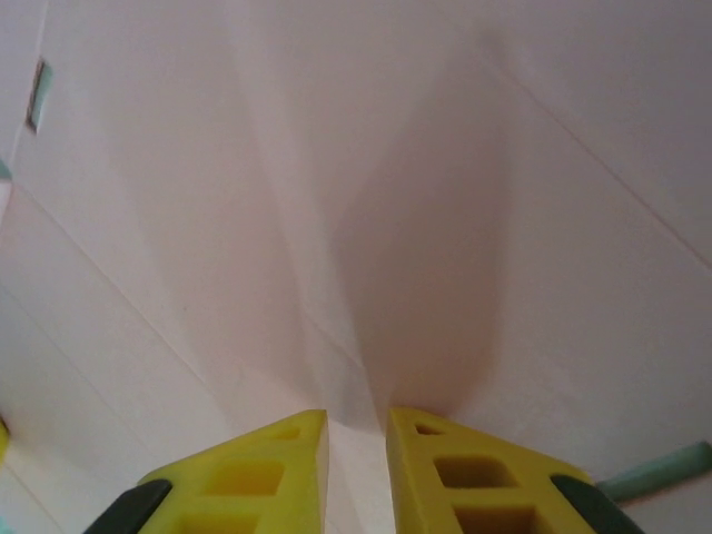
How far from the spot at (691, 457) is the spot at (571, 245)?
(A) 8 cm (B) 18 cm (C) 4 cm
C

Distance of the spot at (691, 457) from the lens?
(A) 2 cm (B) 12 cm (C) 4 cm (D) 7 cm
D

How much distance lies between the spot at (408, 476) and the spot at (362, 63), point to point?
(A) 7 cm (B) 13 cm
A

